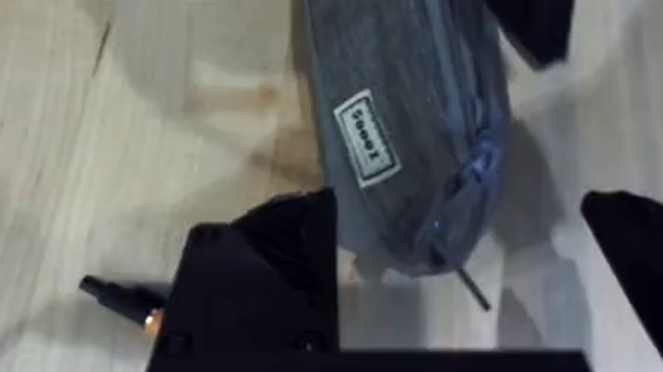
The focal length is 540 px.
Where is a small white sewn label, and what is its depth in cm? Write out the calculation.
Location: (368, 136)
Endpoints: (348, 98), (382, 180)
Size in the image = sqrt((382 - 348)^2 + (180 - 98)^2) = 89 px
Real size ≈ 3.7 cm
Depth = focal length * real size / size in the image = 540 * 3.7 / 89 = 22.4 cm
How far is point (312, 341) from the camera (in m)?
0.10
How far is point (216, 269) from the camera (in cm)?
12.1
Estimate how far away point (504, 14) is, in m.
0.17
